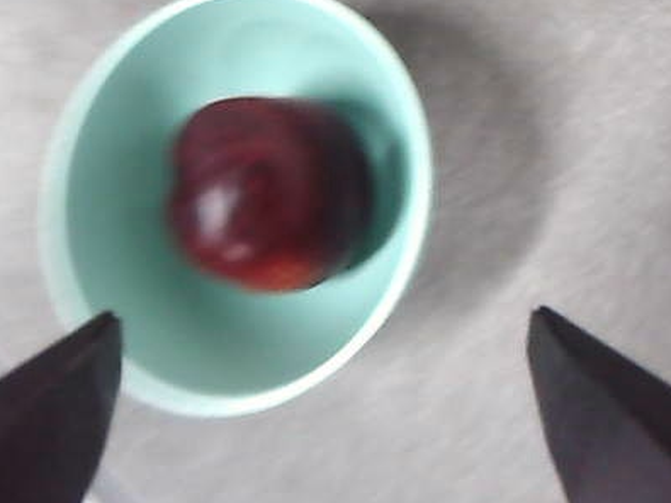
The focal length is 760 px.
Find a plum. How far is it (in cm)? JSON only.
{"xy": [269, 192], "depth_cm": 21.1}
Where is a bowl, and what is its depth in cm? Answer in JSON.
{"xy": [104, 255], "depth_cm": 25.6}
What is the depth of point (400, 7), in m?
0.266
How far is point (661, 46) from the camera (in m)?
0.231
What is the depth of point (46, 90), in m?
0.320
